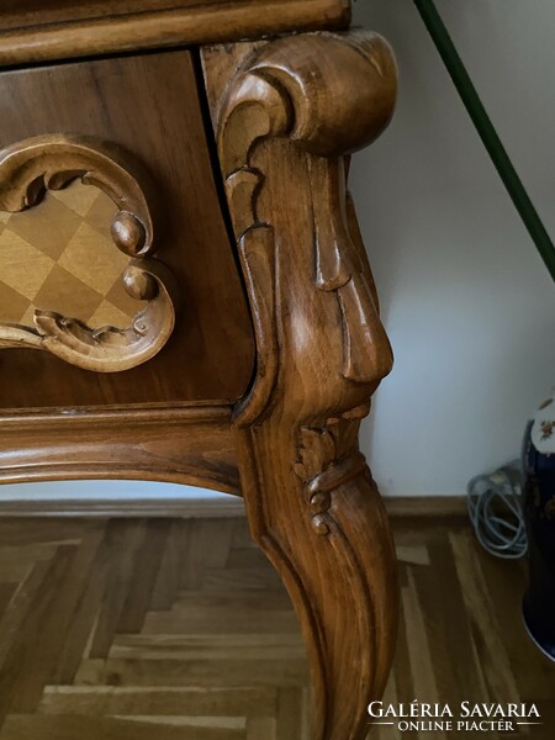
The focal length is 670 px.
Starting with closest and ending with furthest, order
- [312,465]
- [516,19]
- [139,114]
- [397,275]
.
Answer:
[139,114], [312,465], [516,19], [397,275]

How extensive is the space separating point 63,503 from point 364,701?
0.85 m

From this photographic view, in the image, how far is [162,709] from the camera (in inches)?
34.2

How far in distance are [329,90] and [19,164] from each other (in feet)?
0.53

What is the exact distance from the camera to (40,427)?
0.46m

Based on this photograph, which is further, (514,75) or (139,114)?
(514,75)

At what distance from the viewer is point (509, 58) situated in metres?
0.82

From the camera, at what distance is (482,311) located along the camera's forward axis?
99 cm

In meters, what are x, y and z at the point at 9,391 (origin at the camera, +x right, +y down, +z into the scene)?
(-0.17, 0.01, 0.43)

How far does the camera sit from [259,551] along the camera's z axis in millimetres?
1126

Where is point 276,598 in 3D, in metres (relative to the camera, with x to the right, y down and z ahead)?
(0.00, 0.35, 1.03)

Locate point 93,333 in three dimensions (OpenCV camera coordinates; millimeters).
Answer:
(-110, -22, 400)

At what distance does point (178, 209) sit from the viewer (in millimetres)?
357

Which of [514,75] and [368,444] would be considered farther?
[368,444]

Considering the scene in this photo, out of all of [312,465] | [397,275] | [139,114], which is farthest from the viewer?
[397,275]

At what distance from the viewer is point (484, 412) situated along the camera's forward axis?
107cm

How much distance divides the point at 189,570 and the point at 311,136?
0.91 meters

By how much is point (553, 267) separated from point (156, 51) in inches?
20.7

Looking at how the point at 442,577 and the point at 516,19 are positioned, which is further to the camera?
the point at 442,577

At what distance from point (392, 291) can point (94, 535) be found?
2.19 ft

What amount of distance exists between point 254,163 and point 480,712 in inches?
30.6

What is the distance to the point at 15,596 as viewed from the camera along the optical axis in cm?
108

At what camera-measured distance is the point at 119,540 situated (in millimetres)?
1165
